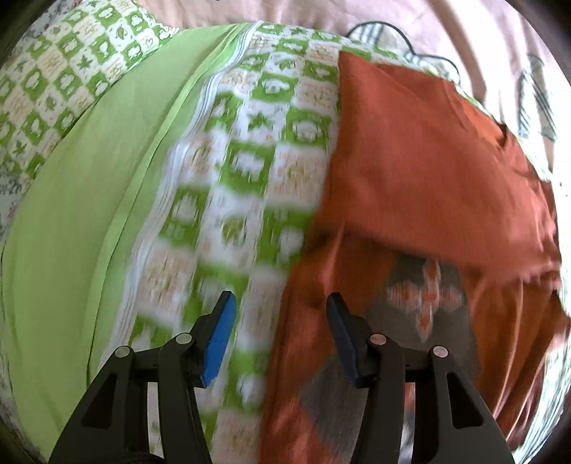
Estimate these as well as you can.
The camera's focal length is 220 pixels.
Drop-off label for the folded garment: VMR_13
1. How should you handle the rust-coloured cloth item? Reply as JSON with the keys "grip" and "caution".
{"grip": "pinch a folded edge gently between the fingertips", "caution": "lift slowly so the soft fabric doesn't snag or drag the cover beneath it"}
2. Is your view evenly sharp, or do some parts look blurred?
It's not evenly sharp, as much of the fabric looks smeared or doubled by motion blur while the black fingertips at the bottom are fairly crisp.
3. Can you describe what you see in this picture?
A rust-coloured cloth item lies partly folded on a green-and-white patterned fabric with a plain green band, with two pairs of black gripper fingertips showing at the bottom.
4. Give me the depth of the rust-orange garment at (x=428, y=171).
~14.6 cm
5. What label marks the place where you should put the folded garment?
The folded garment should go to the place labelled VMR_13.
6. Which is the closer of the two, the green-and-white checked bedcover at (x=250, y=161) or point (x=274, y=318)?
point (x=274, y=318)
